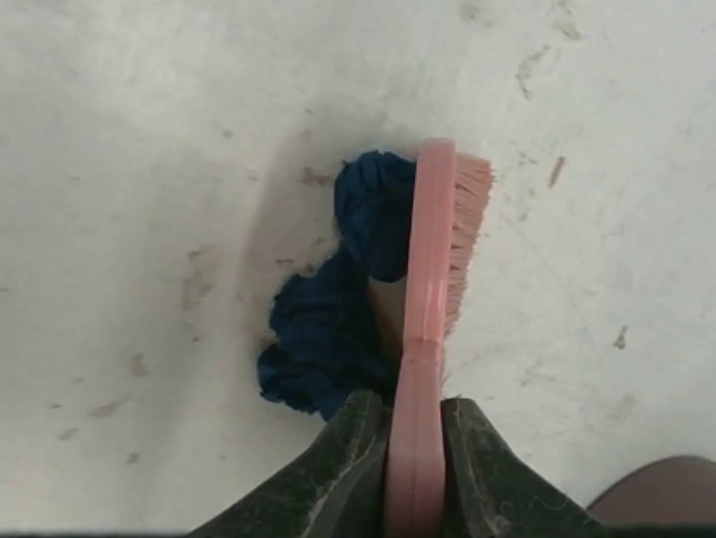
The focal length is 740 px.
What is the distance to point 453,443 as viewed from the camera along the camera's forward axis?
108mm

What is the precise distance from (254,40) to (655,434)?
0.271 metres

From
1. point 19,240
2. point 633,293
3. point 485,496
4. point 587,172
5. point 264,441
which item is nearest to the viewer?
point 485,496

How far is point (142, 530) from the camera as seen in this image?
257 millimetres

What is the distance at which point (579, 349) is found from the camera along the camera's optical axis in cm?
31.8

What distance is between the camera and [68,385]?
233mm

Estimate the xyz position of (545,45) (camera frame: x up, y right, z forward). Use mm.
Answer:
(80, 68, 266)

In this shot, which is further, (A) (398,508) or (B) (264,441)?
(B) (264,441)

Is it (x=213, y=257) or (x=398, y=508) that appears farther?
(x=213, y=257)

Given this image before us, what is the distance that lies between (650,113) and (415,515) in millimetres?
243

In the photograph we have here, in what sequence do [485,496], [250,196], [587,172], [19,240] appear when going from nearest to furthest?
[485,496] < [19,240] < [250,196] < [587,172]

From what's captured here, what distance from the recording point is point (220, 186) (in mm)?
234

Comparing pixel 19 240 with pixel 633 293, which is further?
pixel 633 293

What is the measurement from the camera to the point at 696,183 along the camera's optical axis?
318 mm

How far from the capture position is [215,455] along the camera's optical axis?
26.1 centimetres

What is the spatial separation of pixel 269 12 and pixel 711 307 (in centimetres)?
25.1

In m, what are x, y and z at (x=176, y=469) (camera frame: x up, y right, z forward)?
(-0.069, -0.062, 0.256)

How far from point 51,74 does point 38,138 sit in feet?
0.058

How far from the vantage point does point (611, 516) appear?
342 millimetres

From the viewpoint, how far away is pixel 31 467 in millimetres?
236

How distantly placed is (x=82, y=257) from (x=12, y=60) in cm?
5.6

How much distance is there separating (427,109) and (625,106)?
8.9cm

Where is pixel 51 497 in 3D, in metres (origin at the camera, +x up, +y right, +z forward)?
(-0.074, -0.098, 0.241)
